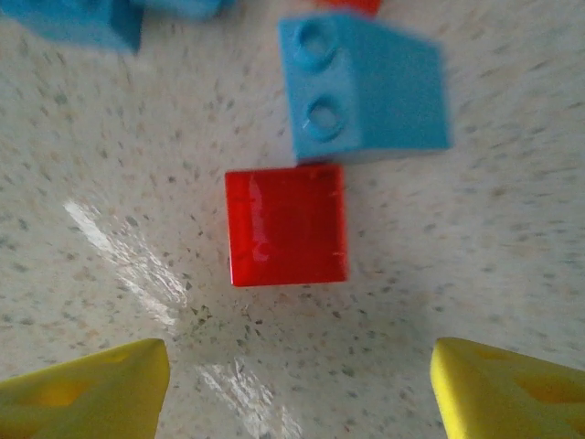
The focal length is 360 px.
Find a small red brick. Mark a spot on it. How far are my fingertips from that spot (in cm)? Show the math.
Where the fingertips would meet: pixel (299, 356), depth: about 9.3 cm
Small red brick: pixel (287, 224), depth: about 9.8 cm
Forward = object depth - fingertip depth = 9.8 - 9.3 = 0.5 cm
Right of the fingertips: about -0.3 cm
Down from the fingertips: about -3.4 cm
Distance = sqrt(forward^2 + right^2 + down^2) = sqrt(0.5^2 + (-0.3)^2 + (-3.4)^2) = 3.4 cm
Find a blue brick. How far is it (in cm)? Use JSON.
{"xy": [366, 86], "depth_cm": 8.2}
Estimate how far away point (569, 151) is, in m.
0.12
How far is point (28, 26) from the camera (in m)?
0.11
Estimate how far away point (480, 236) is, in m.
0.12
